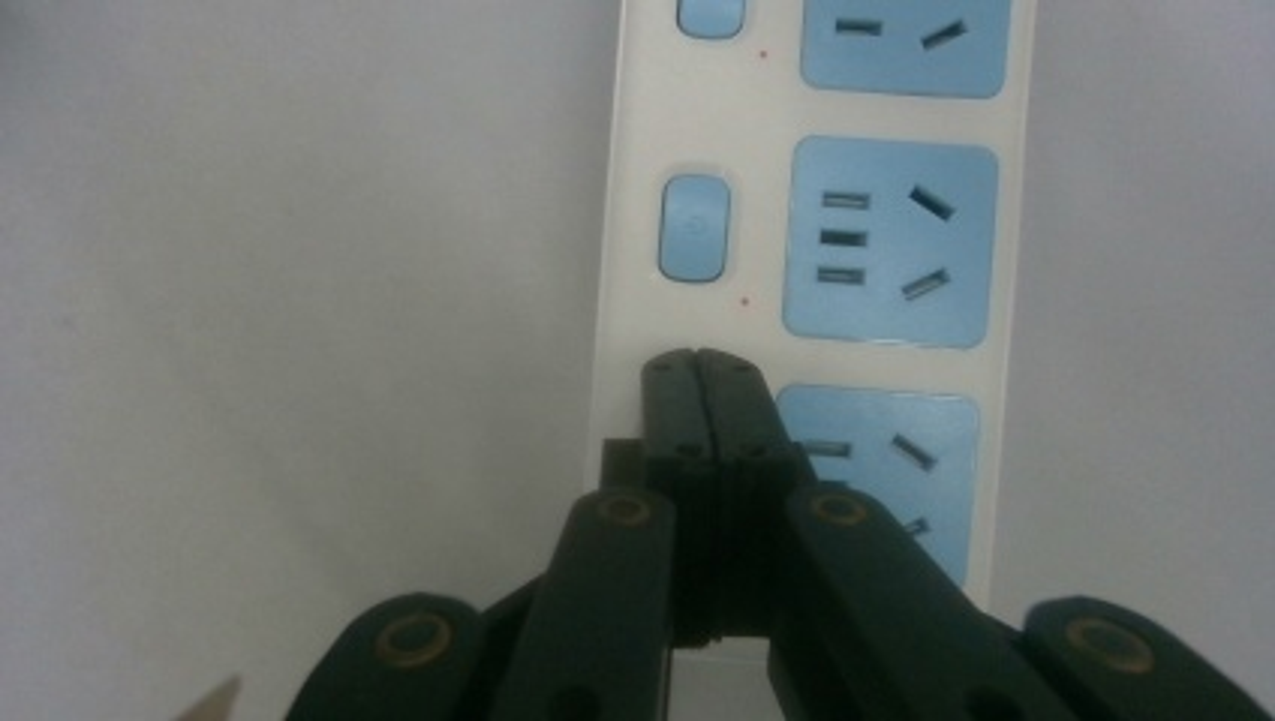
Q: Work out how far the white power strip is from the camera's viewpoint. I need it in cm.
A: About 11.1 centimetres
